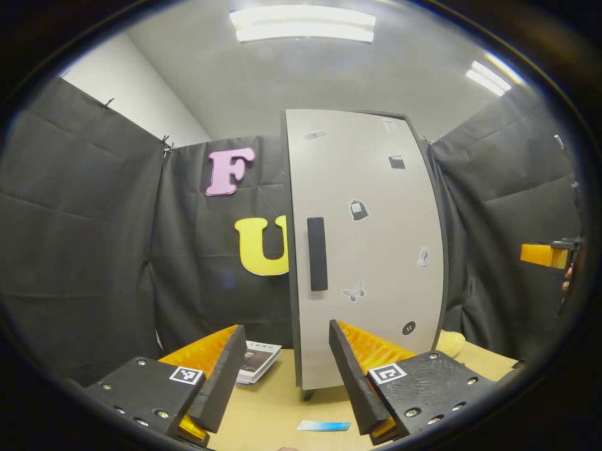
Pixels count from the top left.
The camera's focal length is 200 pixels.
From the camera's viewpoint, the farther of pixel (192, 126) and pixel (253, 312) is pixel (192, 126).
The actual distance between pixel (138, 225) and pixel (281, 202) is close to 31.5 in.
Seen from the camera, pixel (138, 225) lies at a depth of 31.5 in.
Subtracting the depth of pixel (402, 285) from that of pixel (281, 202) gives 24.8 in.
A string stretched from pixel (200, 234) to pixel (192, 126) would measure 77.3 in.
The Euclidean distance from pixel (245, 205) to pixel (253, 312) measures 25.3 in.
